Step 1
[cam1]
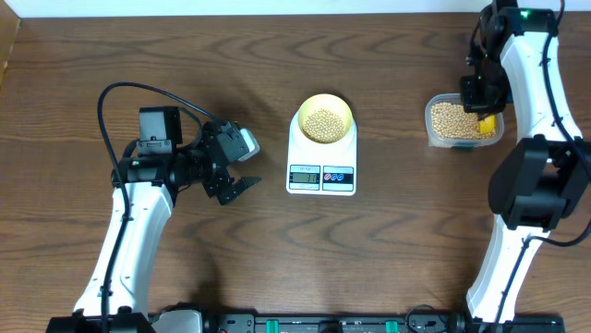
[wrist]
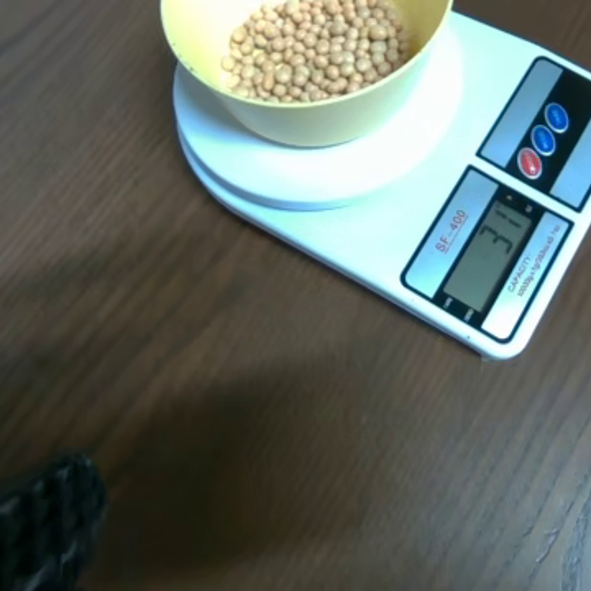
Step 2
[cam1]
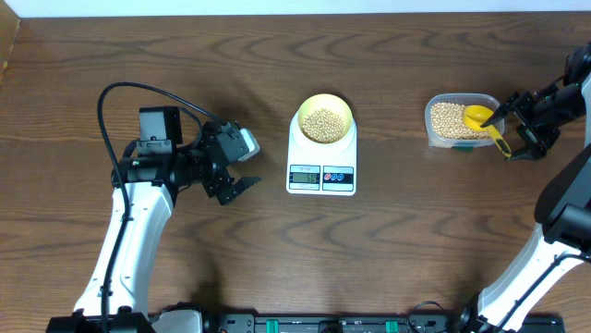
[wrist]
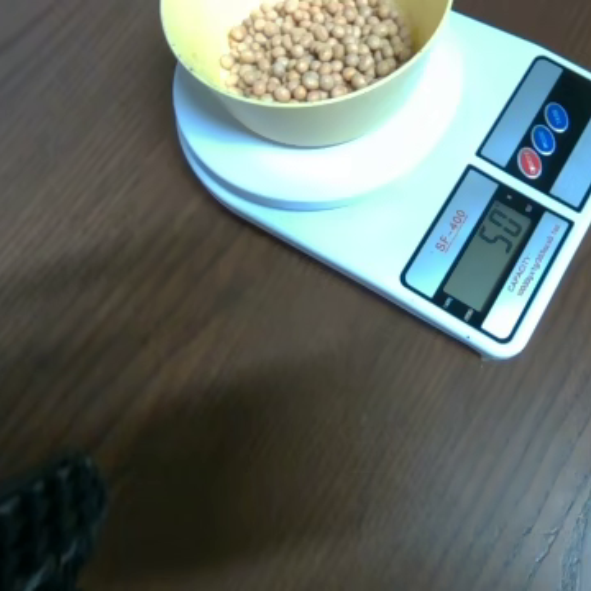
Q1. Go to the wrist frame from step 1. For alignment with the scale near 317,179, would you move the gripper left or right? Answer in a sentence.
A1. It's left for the scale near 317,179.

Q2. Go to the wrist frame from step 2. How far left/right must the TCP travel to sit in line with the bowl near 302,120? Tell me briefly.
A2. Estimate: 0.8 inches left.

